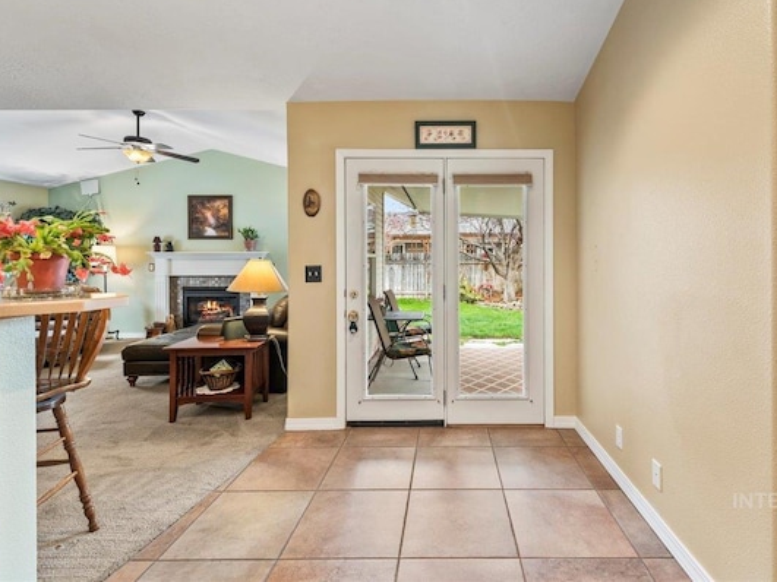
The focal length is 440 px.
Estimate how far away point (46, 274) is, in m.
1.558
